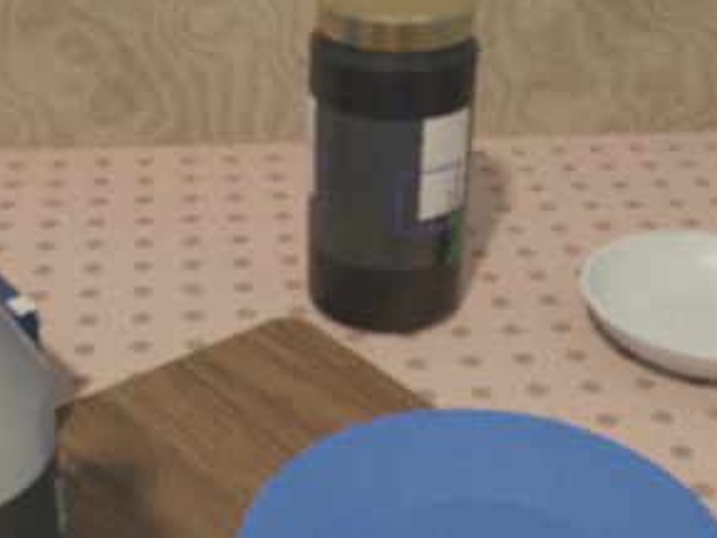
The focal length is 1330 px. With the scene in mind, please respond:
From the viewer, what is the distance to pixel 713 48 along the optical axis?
73.2 cm

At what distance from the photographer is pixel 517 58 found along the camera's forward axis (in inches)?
28.35

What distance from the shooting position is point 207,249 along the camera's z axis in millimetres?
622

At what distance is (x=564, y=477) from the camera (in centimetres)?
46.4

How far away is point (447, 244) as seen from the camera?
545mm

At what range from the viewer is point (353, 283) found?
546 mm

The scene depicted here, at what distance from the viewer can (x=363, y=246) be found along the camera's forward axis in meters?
0.536

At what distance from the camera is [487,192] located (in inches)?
26.85
